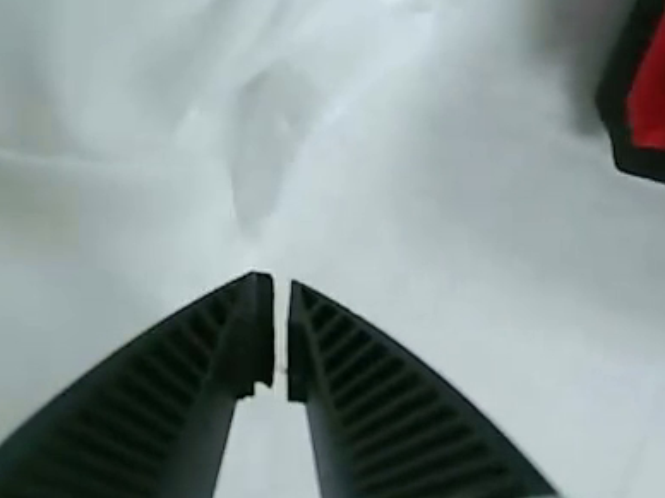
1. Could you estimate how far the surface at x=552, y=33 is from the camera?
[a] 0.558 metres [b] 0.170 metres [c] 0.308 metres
b
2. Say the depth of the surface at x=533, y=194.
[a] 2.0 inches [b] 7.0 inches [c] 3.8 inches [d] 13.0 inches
b
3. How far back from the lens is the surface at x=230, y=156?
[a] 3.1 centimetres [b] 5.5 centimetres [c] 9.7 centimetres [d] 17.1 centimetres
d
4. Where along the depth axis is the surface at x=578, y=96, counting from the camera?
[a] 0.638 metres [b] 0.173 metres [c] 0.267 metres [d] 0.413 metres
b
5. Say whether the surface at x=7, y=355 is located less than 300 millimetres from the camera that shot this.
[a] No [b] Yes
b
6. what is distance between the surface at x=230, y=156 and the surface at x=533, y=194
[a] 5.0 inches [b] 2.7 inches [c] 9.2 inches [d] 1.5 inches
b
